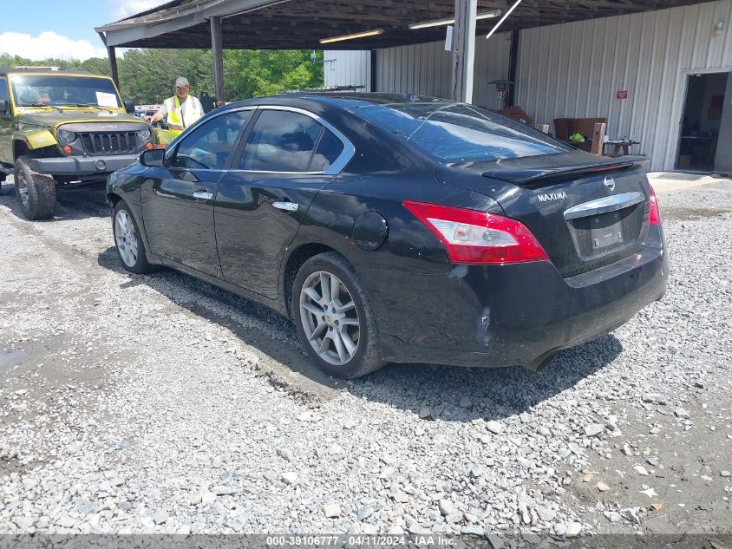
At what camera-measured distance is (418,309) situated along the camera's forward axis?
110 inches

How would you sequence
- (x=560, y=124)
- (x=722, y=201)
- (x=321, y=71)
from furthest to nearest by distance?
(x=321, y=71) > (x=560, y=124) > (x=722, y=201)

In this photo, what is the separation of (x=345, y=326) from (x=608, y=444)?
4.84 ft

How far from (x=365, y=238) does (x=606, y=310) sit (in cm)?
128

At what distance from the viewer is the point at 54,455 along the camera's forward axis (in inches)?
106

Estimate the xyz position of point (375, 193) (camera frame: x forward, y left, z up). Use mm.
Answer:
(2924, -51, 416)

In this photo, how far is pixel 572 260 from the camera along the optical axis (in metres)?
2.78

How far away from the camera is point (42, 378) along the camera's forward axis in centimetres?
344

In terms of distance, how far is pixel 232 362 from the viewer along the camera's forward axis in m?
3.60

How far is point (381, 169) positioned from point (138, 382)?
6.24ft

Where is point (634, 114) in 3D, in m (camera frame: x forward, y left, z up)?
(13.84, -6.55, 3.92)

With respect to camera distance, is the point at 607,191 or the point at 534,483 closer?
the point at 534,483

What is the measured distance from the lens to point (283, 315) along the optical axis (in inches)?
146

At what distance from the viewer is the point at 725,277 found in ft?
16.6

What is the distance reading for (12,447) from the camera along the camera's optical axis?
9.01 ft

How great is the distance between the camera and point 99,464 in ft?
8.55

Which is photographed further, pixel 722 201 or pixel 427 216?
pixel 722 201

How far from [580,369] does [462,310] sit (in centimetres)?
122

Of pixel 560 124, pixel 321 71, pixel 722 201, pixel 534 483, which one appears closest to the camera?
pixel 534 483

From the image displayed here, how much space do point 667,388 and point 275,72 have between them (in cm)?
5765

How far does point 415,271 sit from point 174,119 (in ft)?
24.3

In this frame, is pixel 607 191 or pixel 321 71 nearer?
pixel 607 191

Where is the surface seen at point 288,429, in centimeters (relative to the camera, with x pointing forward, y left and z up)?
(287, 39, -79)
